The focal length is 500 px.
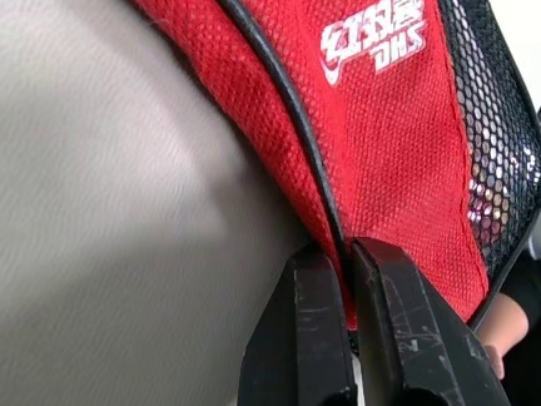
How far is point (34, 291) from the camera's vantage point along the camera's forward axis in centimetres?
7.2

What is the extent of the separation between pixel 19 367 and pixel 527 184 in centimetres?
19.4

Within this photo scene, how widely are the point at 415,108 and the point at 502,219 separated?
0.264ft

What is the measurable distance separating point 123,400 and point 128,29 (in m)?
0.06

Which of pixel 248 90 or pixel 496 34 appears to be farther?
pixel 496 34

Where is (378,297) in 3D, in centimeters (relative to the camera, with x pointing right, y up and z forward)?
(1.6, -1.4, 7.4)

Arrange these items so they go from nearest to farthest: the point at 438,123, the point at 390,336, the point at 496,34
the point at 390,336, the point at 438,123, the point at 496,34

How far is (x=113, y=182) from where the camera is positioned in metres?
0.08

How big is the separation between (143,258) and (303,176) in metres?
0.03

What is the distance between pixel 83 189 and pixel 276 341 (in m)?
0.04

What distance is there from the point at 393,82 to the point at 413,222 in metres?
0.04

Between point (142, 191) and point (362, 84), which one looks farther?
point (362, 84)

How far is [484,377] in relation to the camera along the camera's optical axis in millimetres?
63

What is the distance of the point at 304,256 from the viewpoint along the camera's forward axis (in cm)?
8.6

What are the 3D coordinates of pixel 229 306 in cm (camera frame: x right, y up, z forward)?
(-0.8, -2.0, 9.6)

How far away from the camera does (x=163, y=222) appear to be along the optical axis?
0.09 m

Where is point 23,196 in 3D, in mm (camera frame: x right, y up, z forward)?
(-35, 1, 72)

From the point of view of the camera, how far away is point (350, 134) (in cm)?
11.2

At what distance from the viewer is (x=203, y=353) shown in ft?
0.30

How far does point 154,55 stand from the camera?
0.09 m

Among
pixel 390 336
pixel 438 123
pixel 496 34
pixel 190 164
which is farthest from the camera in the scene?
pixel 496 34

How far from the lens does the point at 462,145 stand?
0.460ft

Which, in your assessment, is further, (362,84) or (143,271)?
(362,84)
